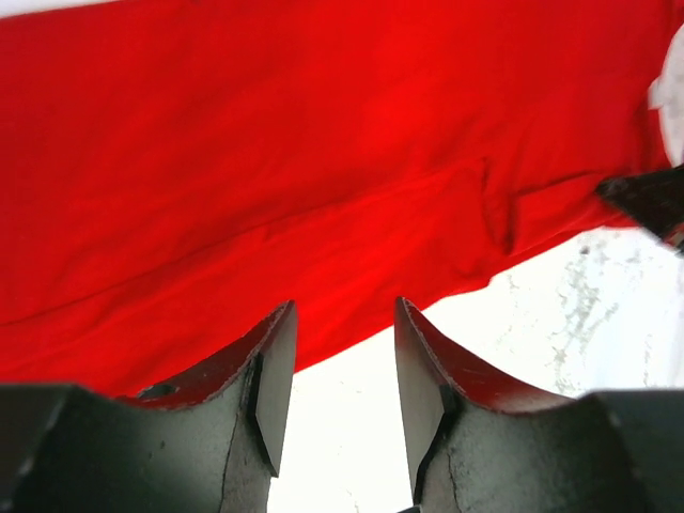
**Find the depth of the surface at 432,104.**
~28.4 cm

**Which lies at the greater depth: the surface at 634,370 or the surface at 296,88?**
the surface at 634,370

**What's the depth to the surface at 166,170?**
~22.2 cm

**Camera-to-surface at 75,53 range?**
~19.0 cm

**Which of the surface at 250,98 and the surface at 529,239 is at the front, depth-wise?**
the surface at 250,98

